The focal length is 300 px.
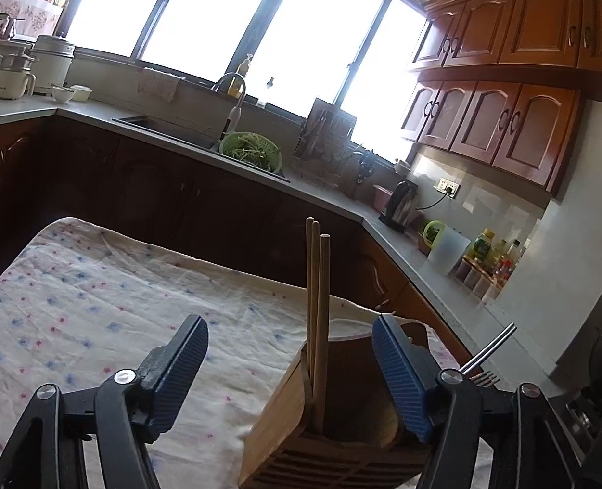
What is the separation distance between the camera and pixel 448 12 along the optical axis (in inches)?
47.99

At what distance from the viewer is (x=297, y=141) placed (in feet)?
5.30

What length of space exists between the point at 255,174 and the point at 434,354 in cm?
88.3

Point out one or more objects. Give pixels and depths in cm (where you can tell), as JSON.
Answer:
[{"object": "wooden utensil holder", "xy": [296, 436], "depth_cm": 15.4}, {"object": "white cloth", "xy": [76, 311], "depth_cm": 26.7}, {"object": "fork", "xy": [485, 379]}]

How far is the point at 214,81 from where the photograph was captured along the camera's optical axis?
1.53m

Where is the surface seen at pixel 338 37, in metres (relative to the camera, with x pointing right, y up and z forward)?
(0.254, 1.325, 1.567)

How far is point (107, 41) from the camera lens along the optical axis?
1.26 meters

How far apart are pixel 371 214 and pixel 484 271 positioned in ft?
1.98

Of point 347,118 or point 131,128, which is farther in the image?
point 347,118

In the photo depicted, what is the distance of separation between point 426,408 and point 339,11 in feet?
6.94

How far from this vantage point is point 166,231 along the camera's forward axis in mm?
1151

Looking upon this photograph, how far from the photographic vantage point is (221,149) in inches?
50.51

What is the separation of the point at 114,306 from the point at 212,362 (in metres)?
0.14

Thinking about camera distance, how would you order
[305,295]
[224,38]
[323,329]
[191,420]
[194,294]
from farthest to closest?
[224,38], [305,295], [194,294], [191,420], [323,329]

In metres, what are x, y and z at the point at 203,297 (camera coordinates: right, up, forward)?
(-0.141, -0.077, 0.411)

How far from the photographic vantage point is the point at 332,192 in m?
1.49

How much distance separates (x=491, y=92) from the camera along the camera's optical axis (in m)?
1.02
